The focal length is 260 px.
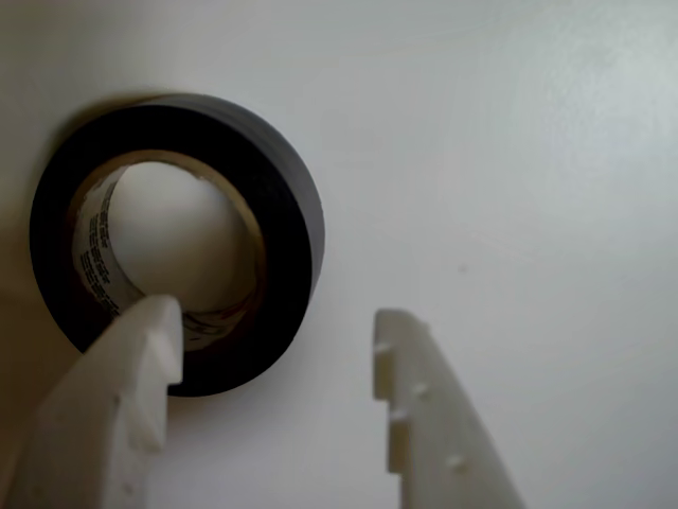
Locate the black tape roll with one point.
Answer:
(175, 271)

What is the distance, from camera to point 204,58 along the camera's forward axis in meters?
0.111

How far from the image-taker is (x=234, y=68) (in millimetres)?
111

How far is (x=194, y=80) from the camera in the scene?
11.3 cm
